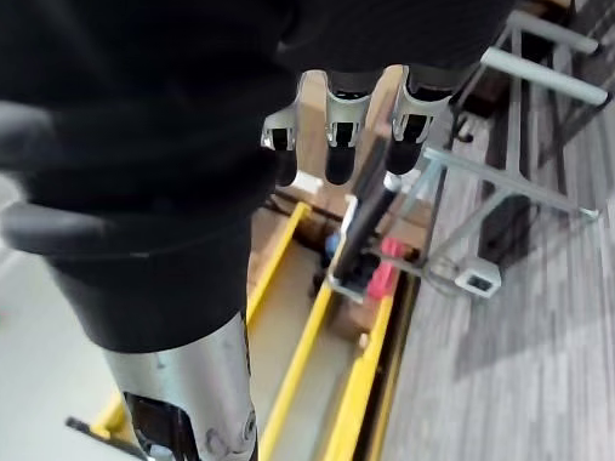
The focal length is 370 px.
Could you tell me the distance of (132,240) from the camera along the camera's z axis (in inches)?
2.52

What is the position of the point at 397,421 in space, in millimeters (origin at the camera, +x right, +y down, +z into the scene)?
(450, 958, 1817)

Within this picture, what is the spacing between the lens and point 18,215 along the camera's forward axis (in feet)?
0.20

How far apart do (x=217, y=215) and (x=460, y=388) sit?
162.5 cm

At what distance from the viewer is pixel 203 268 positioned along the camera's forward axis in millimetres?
85

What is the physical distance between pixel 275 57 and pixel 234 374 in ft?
0.35

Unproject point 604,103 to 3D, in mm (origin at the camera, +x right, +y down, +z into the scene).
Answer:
(1056, -447, 1422)

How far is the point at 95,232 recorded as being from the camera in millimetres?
61

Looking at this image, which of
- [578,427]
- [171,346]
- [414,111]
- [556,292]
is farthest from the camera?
[556,292]

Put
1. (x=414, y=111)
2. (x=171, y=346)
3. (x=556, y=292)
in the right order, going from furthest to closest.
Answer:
(x=556, y=292) → (x=414, y=111) → (x=171, y=346)

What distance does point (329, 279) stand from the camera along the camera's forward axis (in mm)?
1552

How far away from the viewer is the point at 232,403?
0.14 meters

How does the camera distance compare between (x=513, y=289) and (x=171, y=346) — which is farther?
(x=513, y=289)

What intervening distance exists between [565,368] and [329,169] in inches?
44.06

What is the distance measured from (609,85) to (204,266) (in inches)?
72.02

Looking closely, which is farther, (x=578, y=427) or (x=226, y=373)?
(x=578, y=427)

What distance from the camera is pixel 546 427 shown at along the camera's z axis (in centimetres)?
97.2

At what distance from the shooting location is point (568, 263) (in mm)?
1206

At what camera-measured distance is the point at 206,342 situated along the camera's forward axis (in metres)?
0.11

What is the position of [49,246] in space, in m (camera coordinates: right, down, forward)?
(-0.046, 0.003, 0.063)

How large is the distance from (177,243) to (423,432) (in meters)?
1.77

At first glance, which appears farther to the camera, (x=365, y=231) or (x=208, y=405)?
(x=365, y=231)
